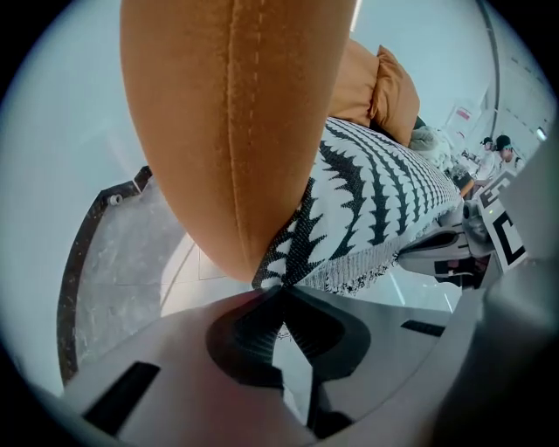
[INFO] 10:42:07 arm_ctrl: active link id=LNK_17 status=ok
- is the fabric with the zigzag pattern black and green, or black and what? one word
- White
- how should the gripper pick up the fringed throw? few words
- Pinch a fold gently, lift slowly
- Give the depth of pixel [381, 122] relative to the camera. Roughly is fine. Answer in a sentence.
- The range from the camera to pixel [381, 122] is 41 centimeters.
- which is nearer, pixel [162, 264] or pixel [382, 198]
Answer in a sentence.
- Between pixel [382, 198] and pixel [162, 264], the nearer to the camera turns out to be pixel [382, 198].
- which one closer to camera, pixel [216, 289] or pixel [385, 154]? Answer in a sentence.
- Comparing how far pixel [216, 289] and pixel [385, 154] are from the camera, the nearer is pixel [385, 154].
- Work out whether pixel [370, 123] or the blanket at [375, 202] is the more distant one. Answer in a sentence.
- Of pixel [370, 123] and the blanket at [375, 202], the one farther from the camera is pixel [370, 123].
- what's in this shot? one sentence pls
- A wrist-cam view of a gripper with dark fingertips at the edge of a patterned, fringed throw beside orange-brown upholstered furniture, with people in the background on the right.
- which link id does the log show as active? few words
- Link id LNK_17
